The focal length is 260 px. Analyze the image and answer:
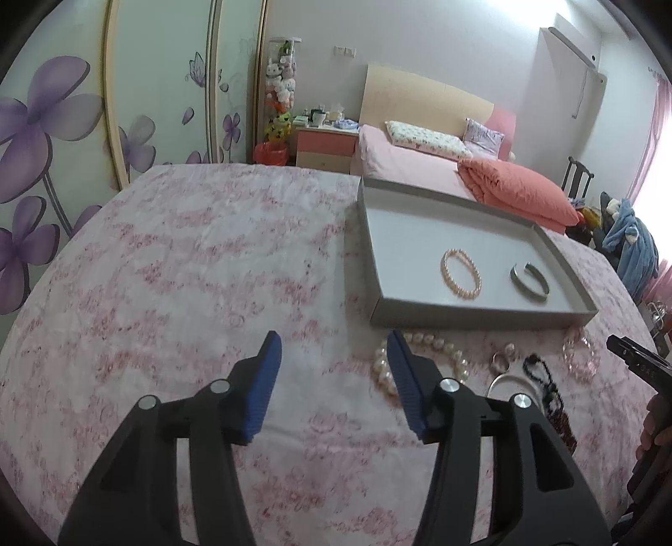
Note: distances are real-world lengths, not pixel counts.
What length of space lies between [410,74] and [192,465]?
7.648ft

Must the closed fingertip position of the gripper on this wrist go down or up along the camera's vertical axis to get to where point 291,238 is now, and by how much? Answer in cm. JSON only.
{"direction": "up", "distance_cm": 7.1}

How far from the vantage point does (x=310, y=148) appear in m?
1.781

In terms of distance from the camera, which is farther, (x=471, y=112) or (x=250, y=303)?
(x=471, y=112)

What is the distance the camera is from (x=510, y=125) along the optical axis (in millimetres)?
1708

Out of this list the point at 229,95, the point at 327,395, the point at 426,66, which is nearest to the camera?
the point at 327,395

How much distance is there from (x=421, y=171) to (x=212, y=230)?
4.405 ft

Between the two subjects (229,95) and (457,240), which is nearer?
(457,240)

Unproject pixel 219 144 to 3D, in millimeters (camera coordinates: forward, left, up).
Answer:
(1314, 707, 790)

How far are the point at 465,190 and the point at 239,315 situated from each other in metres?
1.442

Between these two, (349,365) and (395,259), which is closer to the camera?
(349,365)

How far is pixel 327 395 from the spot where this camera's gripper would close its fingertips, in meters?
0.050

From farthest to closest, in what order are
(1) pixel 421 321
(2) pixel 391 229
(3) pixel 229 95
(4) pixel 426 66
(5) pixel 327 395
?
(4) pixel 426 66, (3) pixel 229 95, (2) pixel 391 229, (1) pixel 421 321, (5) pixel 327 395

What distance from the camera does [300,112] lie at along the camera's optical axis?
1.858 metres

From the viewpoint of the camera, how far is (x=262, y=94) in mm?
1624

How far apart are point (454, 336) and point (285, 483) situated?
0.173 meters

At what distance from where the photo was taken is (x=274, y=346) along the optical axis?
107 mm

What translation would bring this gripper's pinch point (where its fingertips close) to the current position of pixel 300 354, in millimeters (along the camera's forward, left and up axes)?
(42, 24, -21)

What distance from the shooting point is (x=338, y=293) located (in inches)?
8.59

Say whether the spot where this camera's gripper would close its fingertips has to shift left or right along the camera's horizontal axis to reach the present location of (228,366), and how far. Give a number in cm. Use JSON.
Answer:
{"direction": "left", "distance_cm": 7.2}

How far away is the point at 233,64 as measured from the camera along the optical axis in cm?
113.7

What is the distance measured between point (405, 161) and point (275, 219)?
1356 millimetres

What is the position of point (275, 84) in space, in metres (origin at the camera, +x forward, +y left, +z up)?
(1.521, 0.450, 1.425)

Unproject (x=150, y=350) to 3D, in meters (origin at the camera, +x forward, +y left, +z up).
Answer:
(0.150, 0.137, -0.057)

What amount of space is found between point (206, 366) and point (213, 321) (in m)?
0.038

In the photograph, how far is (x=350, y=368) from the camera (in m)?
0.170

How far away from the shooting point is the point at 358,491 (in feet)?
0.361
